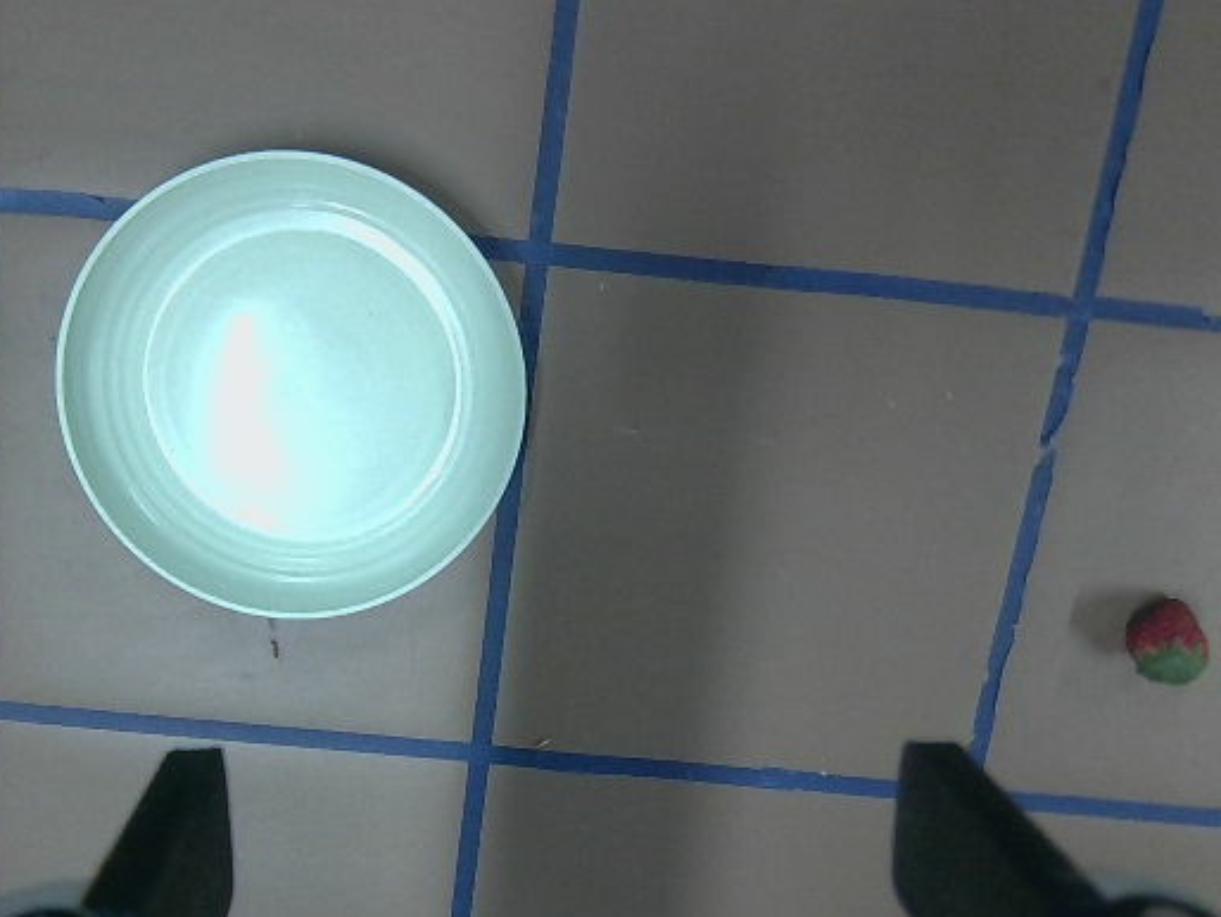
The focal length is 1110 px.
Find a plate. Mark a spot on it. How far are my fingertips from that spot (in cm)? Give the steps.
Where the fingertips would meet: at (559, 771), depth ≈ 15.9 cm
Plate: at (288, 362), depth ≈ 47.5 cm
Ahead = object depth - fingertip depth = 47.5 - 15.9 = 31.6 cm
Right of the fingertips ≈ -9.3 cm
Down from the fingertips ≈ -9.9 cm
Straight-line distance = sqrt(ahead^2 + right^2 + down^2) = sqrt(31.6^2 + (-9.3)^2 + (-9.9)^2) = 34.4 cm
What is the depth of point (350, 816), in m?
0.536
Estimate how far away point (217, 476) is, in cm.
48.6
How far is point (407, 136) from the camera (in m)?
0.460
